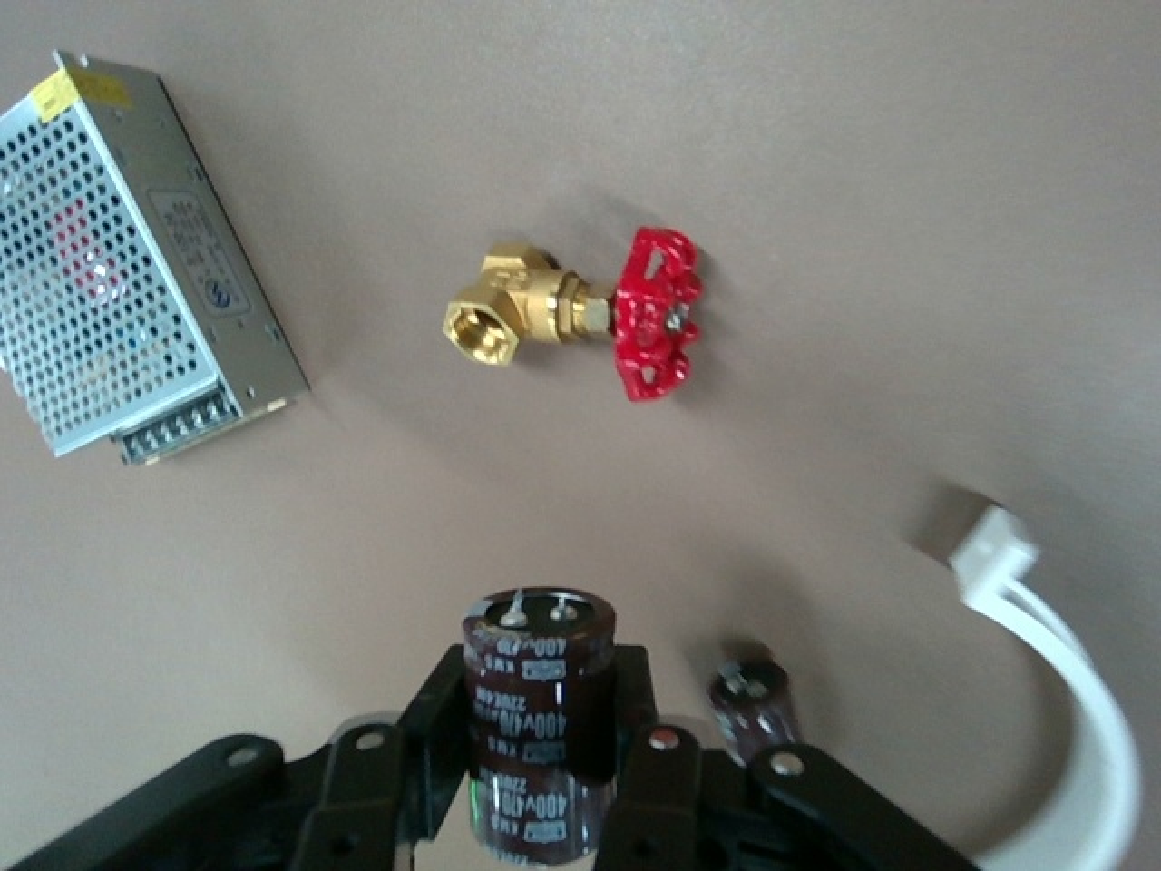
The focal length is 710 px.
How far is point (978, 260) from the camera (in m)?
0.20
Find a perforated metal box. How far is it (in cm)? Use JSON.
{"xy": [142, 340], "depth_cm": 25.1}
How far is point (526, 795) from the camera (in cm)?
12.7
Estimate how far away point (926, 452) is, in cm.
22.5
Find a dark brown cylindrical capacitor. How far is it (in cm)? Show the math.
Position in the image: (751, 699)
Edge pixels: (719, 720), (790, 693)
Span in the image = sqrt((790 - 719)**2 + (720 - 693)**2) = 76 px
Physical span ~ 2.7 cm
Distance = focal length * physical span / span in the image = 710 * 2.7 / 76 = 25.2 cm
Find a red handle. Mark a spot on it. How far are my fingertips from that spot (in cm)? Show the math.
Where the fingertips would meet: pixel (542, 708), depth ~ 16.4 cm
Red handle: pixel (659, 285), depth ~ 19.0 cm
Forward = object depth - fingertip depth = 19.0 - 16.4 = 2.6 cm
Right of the fingertips ~ 3.0 cm
Down from the fingertips ~ -10.5 cm
Total distance = sqrt(forward**2 + right**2 + down**2) = sqrt(2.6**2 + 3.0**2 + (-10.5)**2) = 11.2 cm
